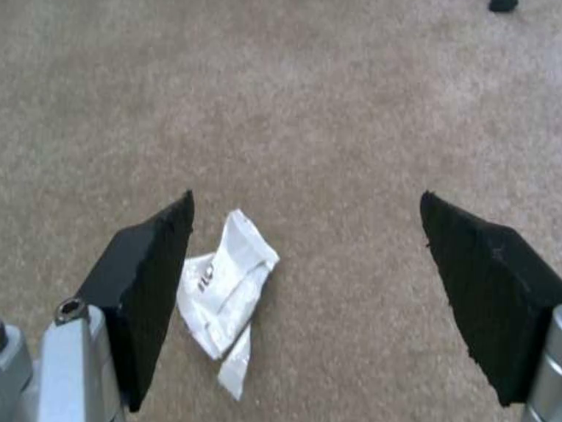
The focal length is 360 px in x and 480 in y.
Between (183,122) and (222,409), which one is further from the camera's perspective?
(183,122)

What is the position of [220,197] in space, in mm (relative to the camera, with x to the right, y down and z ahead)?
(-56, -9, 328)

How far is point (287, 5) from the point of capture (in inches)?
20.47

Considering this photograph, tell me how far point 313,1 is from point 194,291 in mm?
396

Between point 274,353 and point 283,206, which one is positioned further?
point 283,206

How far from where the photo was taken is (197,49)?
0.464 m

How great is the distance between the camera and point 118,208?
325 millimetres

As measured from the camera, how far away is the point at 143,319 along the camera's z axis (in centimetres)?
9.2

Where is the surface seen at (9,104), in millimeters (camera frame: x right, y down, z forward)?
(-322, -95, 418)

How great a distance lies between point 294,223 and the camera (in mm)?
308

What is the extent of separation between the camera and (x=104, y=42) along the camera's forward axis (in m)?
0.486

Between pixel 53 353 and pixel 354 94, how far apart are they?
374 millimetres

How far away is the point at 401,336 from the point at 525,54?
343 mm

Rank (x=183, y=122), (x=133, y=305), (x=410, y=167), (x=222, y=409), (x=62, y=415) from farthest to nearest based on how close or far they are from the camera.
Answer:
(x=183, y=122)
(x=410, y=167)
(x=222, y=409)
(x=133, y=305)
(x=62, y=415)

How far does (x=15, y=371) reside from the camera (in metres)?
0.077

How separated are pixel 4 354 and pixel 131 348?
2.6 centimetres

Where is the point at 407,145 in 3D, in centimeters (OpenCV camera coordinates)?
(12.7, -4.9, 35.5)

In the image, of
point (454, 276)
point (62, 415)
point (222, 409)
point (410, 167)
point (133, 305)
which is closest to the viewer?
point (62, 415)

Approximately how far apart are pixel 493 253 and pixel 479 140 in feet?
0.983

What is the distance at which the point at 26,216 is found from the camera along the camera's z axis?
323mm

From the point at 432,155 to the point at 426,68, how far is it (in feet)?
0.391

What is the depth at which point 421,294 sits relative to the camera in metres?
0.267

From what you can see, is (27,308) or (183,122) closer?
(27,308)
